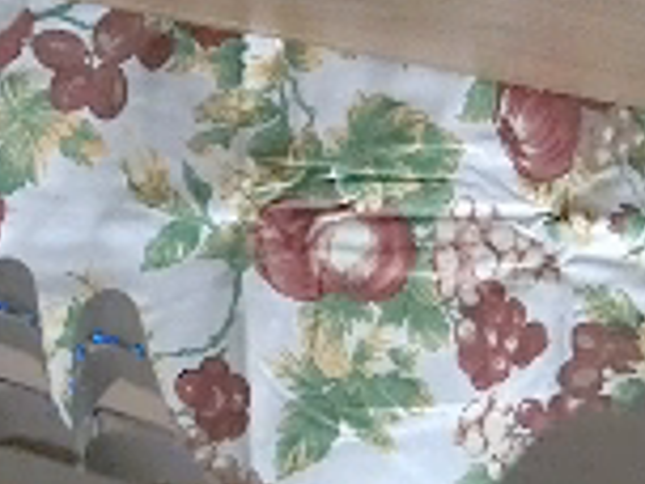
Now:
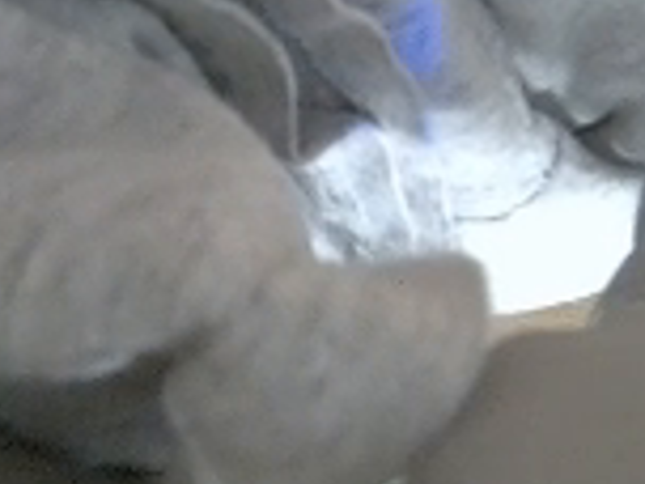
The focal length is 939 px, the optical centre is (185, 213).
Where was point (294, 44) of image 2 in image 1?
out of view
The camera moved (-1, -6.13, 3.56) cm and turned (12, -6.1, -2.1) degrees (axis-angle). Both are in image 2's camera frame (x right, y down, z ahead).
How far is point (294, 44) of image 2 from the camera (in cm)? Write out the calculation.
Same point in image 1: out of view, so can't triangulate
Depth ~ 12.1 cm
